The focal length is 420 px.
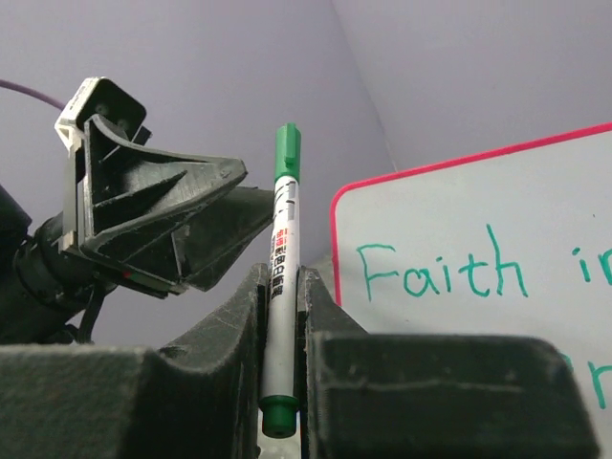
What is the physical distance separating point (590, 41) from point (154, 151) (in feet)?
1.91

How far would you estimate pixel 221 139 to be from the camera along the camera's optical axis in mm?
785

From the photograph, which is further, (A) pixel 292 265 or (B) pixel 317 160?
(B) pixel 317 160

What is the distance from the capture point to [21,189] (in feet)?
2.08

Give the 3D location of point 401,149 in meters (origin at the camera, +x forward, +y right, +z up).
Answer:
(0.954, 0.219, 0.184)

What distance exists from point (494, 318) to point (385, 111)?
709 mm

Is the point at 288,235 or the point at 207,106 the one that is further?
the point at 207,106

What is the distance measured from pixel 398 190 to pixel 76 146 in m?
0.24

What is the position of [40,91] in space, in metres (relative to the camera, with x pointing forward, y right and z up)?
(0.634, -0.410, 0.213)

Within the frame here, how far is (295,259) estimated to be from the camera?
0.462 feet

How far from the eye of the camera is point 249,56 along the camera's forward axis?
792 millimetres

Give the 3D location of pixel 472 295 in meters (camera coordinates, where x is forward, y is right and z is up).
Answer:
(0.307, 0.124, -0.048)

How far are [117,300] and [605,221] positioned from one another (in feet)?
2.32

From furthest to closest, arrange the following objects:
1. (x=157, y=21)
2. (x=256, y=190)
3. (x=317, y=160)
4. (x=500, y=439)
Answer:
(x=317, y=160) > (x=157, y=21) > (x=256, y=190) > (x=500, y=439)

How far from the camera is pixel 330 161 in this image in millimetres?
914

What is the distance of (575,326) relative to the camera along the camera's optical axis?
10.47 inches

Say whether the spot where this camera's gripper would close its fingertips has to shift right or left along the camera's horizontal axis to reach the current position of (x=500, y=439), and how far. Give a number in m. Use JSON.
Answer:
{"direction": "right", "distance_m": 0.020}

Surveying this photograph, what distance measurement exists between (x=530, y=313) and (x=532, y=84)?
0.48 metres

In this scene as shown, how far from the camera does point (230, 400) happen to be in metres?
0.07

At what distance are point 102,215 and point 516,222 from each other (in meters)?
0.27

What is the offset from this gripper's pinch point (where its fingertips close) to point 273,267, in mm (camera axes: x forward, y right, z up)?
(-9, -5, 5)

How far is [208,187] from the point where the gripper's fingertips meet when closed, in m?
0.07

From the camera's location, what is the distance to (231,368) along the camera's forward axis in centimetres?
6.9

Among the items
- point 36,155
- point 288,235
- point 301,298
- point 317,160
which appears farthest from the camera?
point 317,160

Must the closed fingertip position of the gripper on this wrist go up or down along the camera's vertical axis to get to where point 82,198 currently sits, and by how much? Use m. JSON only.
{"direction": "up", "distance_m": 0.034}

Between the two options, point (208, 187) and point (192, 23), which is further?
point (192, 23)

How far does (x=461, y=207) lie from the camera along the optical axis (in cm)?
31.8
